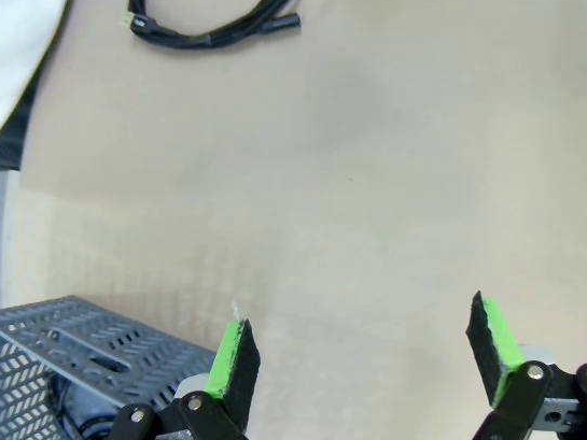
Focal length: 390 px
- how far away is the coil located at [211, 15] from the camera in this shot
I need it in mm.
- 303 mm
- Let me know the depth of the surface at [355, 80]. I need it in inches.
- 11.1 in
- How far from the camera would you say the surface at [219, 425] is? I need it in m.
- 0.082 m
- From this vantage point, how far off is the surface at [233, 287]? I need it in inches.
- 12.1 in
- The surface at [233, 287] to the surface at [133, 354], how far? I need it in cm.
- 9.6 cm
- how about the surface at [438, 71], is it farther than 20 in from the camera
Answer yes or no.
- no
